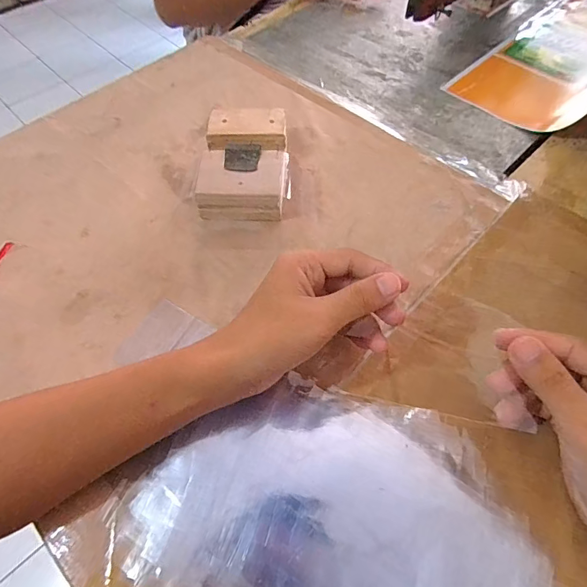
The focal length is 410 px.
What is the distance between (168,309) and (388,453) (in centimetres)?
21.1

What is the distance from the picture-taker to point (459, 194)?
0.416m

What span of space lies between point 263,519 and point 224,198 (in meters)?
0.263

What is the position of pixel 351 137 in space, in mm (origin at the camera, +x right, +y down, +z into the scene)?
(68, -181, 476)

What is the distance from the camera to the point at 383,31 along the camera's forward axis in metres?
0.614

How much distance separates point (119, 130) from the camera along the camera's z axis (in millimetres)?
492

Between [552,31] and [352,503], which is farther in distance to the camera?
[552,31]

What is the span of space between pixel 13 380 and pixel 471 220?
424mm

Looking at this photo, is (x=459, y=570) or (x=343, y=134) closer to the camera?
(x=459, y=570)

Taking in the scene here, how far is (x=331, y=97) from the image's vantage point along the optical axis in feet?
1.714

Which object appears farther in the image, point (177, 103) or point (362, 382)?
point (177, 103)

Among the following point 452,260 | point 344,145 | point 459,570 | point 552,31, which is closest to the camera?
point 459,570

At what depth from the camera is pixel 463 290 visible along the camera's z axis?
0.356 meters

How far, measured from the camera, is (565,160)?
17.91 inches

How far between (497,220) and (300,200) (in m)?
0.194

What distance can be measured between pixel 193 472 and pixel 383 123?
0.428m

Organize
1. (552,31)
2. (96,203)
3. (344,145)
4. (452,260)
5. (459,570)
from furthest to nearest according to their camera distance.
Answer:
(552,31)
(344,145)
(96,203)
(452,260)
(459,570)

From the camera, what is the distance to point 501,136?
481 mm

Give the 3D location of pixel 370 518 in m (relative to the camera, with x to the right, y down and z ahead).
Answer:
(0.048, 0.142, 0.257)

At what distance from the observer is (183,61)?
1.859 feet

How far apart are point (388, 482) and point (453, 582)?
0.210 feet

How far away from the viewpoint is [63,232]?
1.321 feet

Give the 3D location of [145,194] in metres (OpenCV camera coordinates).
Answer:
(-0.154, -0.104, 0.427)
